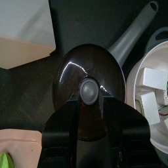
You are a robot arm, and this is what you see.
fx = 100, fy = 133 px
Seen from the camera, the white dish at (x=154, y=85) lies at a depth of 14.7 centimeters.
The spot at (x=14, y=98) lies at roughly 18.4 centimeters from the camera.
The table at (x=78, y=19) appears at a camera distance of 18.5 centimeters.
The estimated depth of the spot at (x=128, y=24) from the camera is 18.5 centimeters.
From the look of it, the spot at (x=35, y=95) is 18.3 centimeters from the camera.
